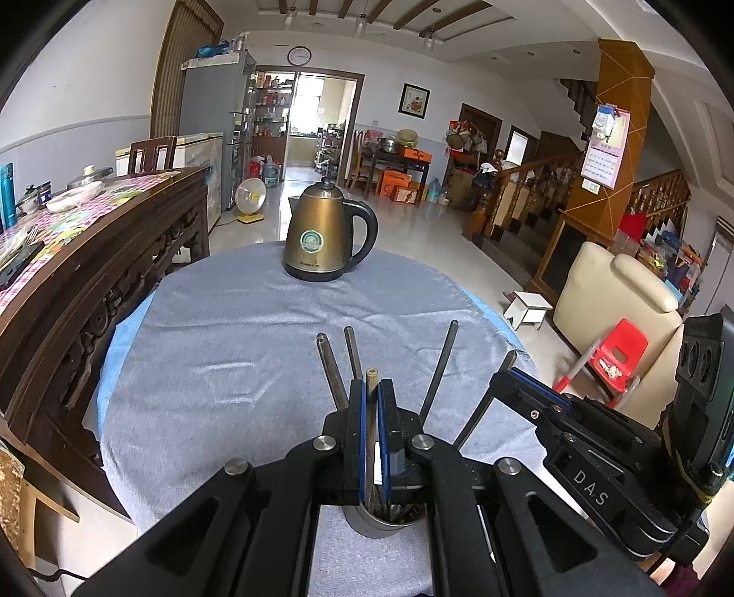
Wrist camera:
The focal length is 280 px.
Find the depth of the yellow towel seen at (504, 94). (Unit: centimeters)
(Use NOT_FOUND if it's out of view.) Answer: NOT_FOUND
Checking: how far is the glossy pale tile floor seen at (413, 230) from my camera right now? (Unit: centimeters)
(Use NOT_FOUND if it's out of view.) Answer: 308
